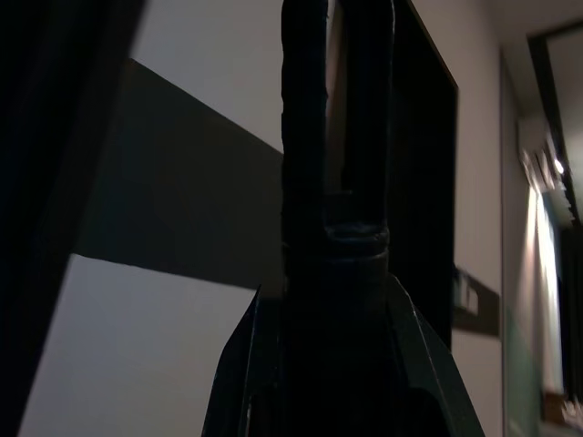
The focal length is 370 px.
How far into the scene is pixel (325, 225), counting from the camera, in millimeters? 66 mm.
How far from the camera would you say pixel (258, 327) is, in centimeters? 7.4 cm.
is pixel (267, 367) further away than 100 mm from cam No.
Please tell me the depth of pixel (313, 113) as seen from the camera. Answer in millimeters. 64 mm.
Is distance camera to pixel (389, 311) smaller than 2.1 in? No.
